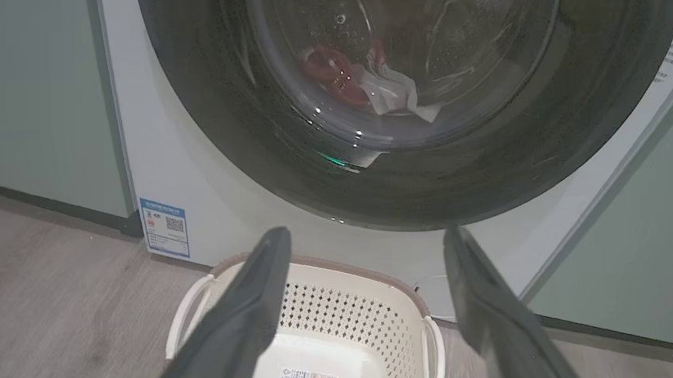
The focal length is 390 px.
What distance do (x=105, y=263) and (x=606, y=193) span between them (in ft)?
2.629

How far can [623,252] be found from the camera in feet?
1.708

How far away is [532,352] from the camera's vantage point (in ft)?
0.204

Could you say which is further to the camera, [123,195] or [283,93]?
[123,195]

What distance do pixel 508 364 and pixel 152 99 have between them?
1.731 ft

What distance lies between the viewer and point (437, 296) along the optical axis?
24.60 inches

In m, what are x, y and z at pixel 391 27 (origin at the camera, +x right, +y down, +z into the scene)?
(0.071, -0.207, 0.501)

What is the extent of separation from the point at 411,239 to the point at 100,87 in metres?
0.456

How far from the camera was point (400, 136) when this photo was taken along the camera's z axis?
492 millimetres

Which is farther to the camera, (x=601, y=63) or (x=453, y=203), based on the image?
(x=453, y=203)

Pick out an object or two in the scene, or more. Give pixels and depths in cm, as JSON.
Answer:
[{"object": "clothes", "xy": [363, 79], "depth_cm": 54.5}, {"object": "basket", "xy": [418, 311], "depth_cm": 52.2}]

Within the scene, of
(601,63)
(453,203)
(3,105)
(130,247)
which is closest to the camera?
(601,63)

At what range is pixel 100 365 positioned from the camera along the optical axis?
557mm

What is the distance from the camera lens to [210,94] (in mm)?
444

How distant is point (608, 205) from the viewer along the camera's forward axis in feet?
1.577

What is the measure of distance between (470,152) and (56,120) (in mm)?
555

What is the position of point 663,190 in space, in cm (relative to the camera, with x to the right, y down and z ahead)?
(42.4, -0.1, 45.2)

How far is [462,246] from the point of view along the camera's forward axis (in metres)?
0.089
